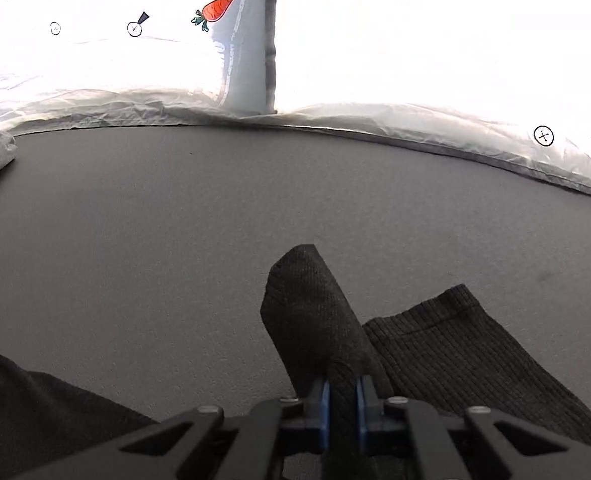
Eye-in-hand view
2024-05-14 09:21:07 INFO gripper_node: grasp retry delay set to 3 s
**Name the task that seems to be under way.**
Picking up or handling clothing

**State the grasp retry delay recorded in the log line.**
The grasp retry delay was set to 3 s.

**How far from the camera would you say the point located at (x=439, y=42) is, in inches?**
14.1 inches

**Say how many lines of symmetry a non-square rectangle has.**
A non-square rectangle has two lines of symmetry.

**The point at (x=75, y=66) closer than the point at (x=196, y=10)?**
no

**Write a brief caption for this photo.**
Robot gripper over dark ribbed fabric

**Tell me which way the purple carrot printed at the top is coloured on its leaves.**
The carrot is orange; its leaves are green.

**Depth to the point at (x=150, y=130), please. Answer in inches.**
20.0 inches

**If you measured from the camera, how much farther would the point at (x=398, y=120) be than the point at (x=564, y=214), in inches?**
3.6 inches

